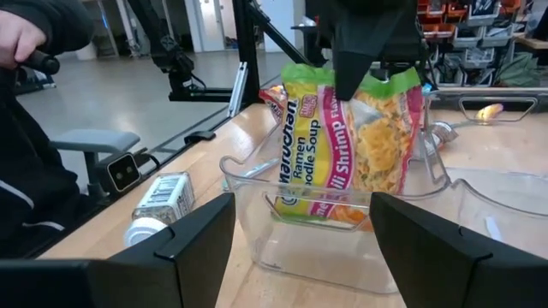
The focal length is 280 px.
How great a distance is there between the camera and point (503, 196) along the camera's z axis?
318mm

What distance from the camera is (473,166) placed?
1.250 feet

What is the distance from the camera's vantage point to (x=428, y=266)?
0.07 m

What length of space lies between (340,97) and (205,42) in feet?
18.72

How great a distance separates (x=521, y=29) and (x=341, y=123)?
2.45 meters

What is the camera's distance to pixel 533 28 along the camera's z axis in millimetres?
1763

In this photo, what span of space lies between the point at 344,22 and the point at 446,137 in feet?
1.06

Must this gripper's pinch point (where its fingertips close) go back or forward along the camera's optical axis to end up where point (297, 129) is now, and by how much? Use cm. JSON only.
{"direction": "forward", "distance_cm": 10.6}

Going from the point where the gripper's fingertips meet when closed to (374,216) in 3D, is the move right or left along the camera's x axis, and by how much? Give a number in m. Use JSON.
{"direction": "right", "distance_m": 0.026}

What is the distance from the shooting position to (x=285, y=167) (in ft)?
0.72

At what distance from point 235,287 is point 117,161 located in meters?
0.25

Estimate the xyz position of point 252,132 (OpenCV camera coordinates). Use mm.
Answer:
(-47, -49, 568)

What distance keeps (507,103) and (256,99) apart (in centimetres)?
55.1

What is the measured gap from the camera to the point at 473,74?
6.180 feet

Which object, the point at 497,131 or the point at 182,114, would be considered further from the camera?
the point at 182,114

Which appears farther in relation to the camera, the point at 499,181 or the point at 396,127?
the point at 499,181

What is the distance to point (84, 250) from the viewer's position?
302 mm

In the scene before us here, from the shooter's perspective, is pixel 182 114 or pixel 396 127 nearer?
pixel 396 127

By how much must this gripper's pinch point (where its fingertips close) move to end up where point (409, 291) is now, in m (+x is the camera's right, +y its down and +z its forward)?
(0.029, 0.021, -0.028)

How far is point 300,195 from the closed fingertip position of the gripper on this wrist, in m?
0.08

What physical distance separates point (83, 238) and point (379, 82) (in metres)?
0.36

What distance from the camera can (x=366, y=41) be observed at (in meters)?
0.20

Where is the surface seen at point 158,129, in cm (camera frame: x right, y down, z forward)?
(-126.0, -28.8, 298.6)

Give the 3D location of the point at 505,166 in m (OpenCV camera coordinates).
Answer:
(0.315, 0.014, 0.374)

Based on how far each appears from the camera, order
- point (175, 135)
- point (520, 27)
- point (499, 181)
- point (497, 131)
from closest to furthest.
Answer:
point (499, 181) < point (497, 131) < point (520, 27) < point (175, 135)

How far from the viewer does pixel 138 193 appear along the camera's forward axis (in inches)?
15.50

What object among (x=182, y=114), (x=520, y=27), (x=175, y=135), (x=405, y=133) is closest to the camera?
(x=405, y=133)
